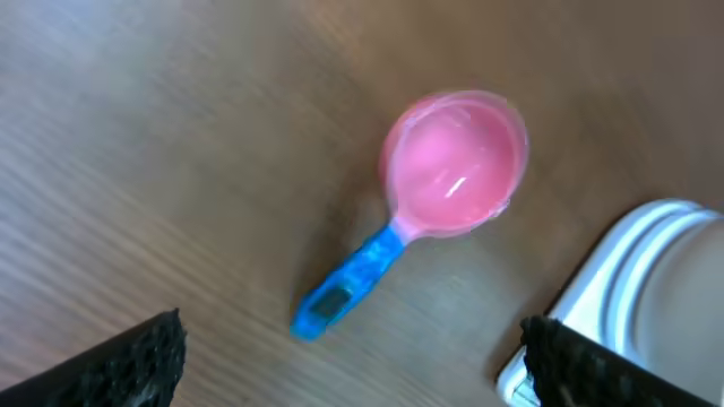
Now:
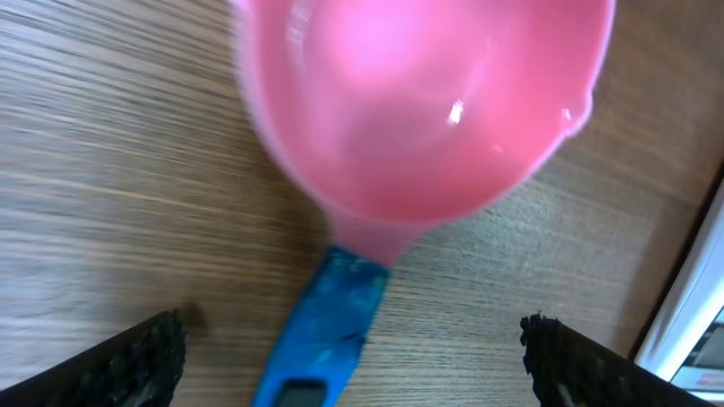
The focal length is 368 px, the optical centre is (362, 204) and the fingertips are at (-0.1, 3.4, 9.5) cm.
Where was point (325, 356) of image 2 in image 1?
[355, 282]
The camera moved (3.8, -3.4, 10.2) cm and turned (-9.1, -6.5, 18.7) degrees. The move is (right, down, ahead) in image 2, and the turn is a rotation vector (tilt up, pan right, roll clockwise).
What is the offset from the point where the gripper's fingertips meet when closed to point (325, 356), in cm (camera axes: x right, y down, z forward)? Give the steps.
Match in image 1: (355, 282)
Lens distortion: small
With the camera's turn undone = (355, 282) rotated by (9.1, 6.5, -18.7) degrees = (412, 215)
Parallax in y = 215 − 356 = -141 px
Pixels from centre = 215 − 204 = 11 px
Depth = (focal length × move down − pixels from centre × move ahead) ÷ parallax = (368 × (-3.4) − 11 × 10.2) ÷ (-141) = (-1251.2 − 112.2) ÷ (-141) = -1363.4 ÷ (-141) = 9.7 cm
Right of the camera = (x − centre x) × depth ÷ focal length = (325 − 362) × 9.7 ÷ 368 = -1.0 cm
Down from the camera = (y − centre y) × depth ÷ focal length = (356 − 204) × 9.7 ÷ 368 = 4.0 cm
Offset = (right, down, depth) − fingertips = (-1.0, 4.0, 9.7) − (-0.1, 3.4, 9.5) = (-0.9, 0.6, 0.2) cm
Between the fingers? yes
